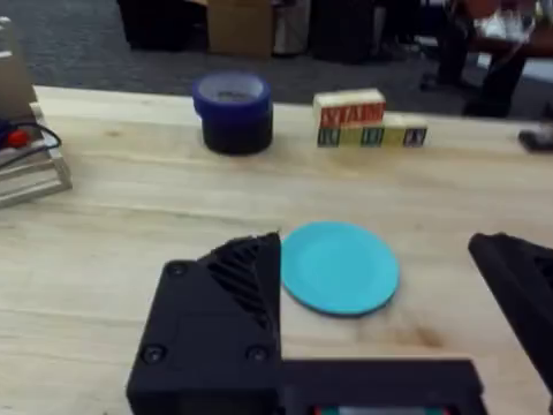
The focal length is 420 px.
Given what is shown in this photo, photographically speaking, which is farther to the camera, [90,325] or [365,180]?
[365,180]

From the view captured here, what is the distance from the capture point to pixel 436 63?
3.23 metres

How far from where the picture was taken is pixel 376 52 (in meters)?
3.33

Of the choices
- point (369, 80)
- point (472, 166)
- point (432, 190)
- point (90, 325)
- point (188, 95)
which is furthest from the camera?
point (369, 80)

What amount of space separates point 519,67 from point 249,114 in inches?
49.98

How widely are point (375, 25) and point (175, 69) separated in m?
1.49

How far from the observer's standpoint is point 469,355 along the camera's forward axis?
33.7 cm

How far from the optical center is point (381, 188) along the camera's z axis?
50.3cm

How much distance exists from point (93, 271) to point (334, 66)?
3002mm

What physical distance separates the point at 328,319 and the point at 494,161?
35.5cm

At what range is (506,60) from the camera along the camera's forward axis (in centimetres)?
135.3

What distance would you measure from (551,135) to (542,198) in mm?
138

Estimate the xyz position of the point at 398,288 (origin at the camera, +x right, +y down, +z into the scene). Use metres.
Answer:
(0.113, 0.075, 0.386)

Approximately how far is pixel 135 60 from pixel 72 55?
0.47m

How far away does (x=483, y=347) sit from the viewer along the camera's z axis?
34.4cm

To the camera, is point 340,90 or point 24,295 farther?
point 340,90

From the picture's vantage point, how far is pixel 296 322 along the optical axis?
354 mm

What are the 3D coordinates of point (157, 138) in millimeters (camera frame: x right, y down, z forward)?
(-160, -92, 565)

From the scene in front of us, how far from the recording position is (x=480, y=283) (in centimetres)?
39.6

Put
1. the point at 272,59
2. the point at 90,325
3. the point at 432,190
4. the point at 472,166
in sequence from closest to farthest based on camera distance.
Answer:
1. the point at 90,325
2. the point at 432,190
3. the point at 472,166
4. the point at 272,59

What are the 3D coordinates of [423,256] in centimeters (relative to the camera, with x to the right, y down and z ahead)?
(14.8, 4.9, 42.0)

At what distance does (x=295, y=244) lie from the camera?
416 millimetres

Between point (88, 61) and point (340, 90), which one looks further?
point (88, 61)
